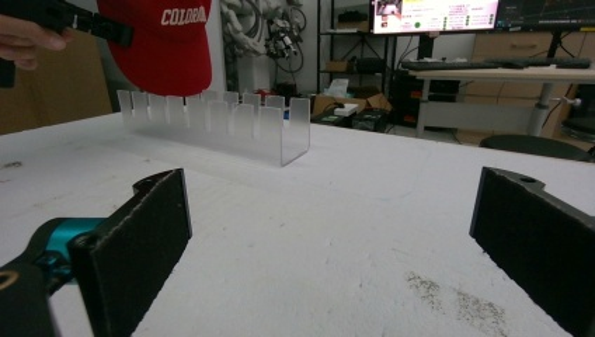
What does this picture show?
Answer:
A gripper's two black jaws are open over a white tabletop, with a clear slotted holder and a red cap ahead.
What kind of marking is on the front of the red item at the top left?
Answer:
White lettering
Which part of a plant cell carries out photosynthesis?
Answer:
The chloroplast
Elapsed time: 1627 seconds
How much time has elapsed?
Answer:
1627 seconds have elapsed.
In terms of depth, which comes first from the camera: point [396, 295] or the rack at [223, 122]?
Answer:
point [396, 295]
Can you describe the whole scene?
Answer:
The view looks between two black gripper jaws across a white table with a few dark smudges. A translucent slotted holder stands on the table near a red cap, and another black gripper reaches in from the left. Behind them is a cluttered room with shelves, a desk and lit monitors.
